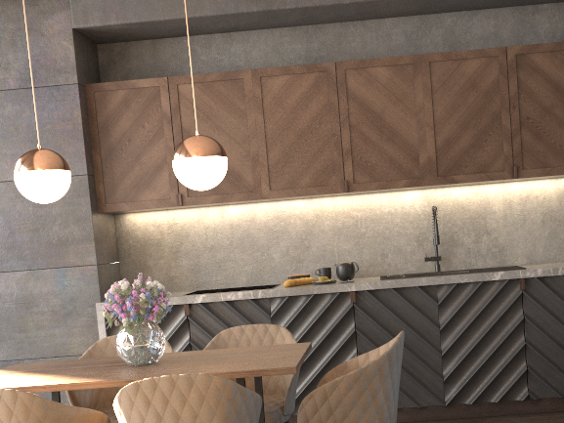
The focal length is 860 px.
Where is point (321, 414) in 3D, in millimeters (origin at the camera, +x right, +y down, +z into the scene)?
(158, 831, 3471)

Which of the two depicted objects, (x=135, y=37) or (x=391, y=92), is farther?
(x=135, y=37)

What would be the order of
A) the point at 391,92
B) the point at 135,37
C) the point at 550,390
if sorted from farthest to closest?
the point at 135,37 > the point at 391,92 > the point at 550,390

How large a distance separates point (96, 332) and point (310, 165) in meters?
1.83

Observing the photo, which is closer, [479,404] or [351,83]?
[479,404]

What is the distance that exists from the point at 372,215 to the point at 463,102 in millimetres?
1017

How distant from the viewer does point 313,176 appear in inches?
232

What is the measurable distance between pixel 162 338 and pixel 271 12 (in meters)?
2.78

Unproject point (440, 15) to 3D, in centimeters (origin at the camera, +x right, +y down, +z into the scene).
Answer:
(111, -136, 616)

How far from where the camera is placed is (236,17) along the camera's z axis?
19.4ft

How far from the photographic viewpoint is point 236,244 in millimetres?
6284

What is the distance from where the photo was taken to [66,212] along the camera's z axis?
592cm

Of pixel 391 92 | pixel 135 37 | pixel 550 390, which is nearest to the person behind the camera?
pixel 550 390

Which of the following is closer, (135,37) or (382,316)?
(382,316)

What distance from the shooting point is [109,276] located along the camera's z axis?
6.13 meters

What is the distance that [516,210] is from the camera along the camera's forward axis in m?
6.06

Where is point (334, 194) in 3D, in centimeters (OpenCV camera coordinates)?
(37, -11, 604)

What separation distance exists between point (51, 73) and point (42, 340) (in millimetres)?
1774

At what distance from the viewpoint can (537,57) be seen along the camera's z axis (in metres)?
5.73

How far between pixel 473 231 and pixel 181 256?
6.92 ft

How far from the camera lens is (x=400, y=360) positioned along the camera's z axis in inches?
141

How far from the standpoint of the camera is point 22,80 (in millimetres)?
5976

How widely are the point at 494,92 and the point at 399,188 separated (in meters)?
0.89
